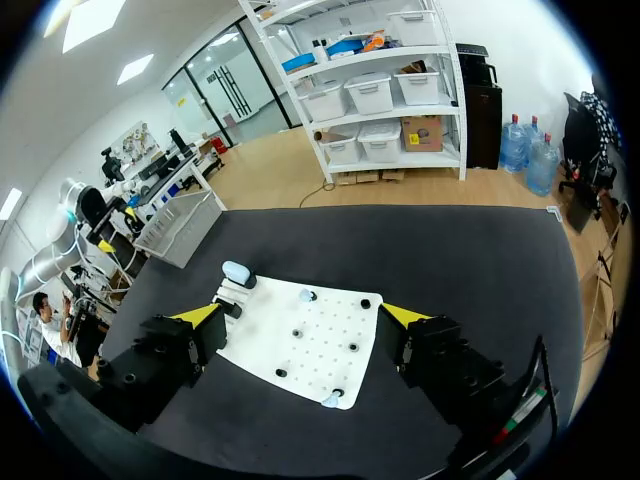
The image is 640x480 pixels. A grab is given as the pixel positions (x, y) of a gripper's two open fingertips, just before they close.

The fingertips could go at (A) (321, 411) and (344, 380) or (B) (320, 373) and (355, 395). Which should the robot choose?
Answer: A

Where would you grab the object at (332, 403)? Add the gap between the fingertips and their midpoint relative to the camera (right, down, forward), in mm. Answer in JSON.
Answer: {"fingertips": [[323, 390], [350, 404]], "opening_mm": 38, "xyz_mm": [34, 187, 186]}

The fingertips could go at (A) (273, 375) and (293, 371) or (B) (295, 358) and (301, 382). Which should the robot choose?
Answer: A

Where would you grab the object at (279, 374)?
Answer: [[283, 384], [284, 362]]

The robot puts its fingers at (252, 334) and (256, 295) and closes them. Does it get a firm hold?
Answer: No

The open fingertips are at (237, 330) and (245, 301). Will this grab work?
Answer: Yes

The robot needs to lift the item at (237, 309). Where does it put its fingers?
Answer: [[233, 332], [252, 299]]

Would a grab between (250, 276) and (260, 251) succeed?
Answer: No

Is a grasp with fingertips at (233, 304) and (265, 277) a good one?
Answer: No

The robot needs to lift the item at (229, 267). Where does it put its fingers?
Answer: [[236, 290], [247, 266]]

